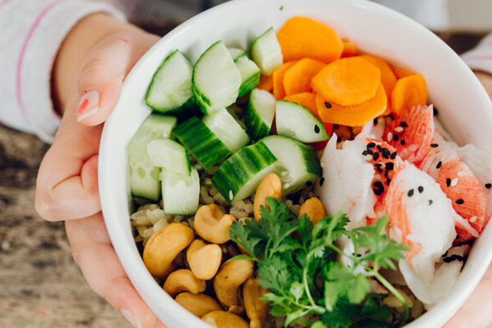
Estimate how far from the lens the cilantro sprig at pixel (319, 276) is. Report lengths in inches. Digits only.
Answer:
13.1
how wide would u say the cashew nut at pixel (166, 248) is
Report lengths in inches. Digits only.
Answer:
0.5
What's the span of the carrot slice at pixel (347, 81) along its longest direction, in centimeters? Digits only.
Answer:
2.9
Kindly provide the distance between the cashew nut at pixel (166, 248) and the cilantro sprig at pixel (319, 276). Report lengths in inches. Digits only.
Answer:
2.4
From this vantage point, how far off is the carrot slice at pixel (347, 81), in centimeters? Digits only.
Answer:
36.8
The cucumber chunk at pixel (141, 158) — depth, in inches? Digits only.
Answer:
14.1
